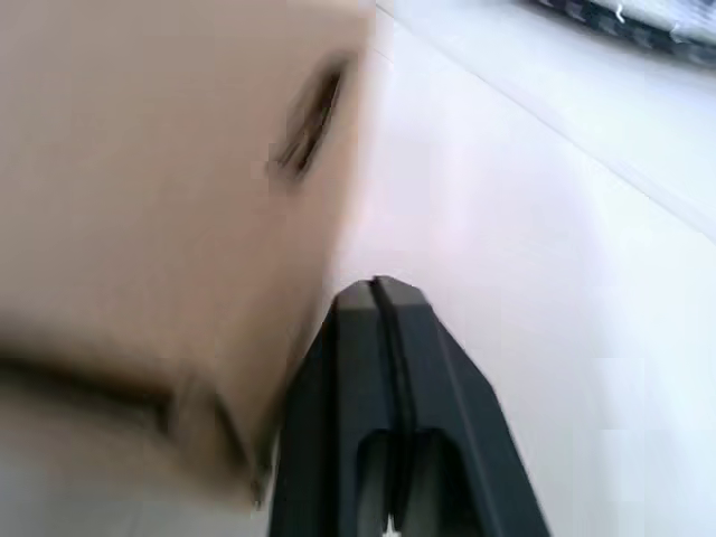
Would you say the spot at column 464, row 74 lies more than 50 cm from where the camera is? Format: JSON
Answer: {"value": false}
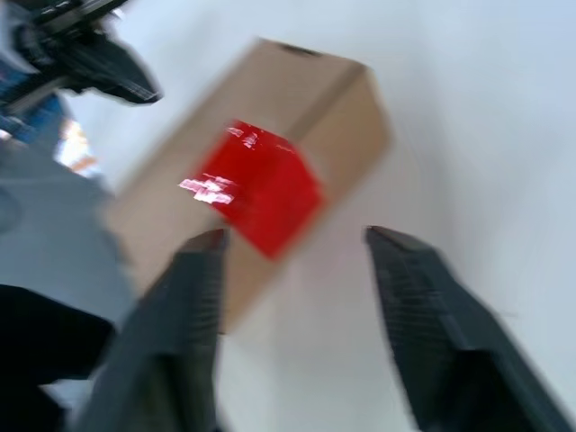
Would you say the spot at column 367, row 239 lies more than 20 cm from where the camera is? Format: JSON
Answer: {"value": false}
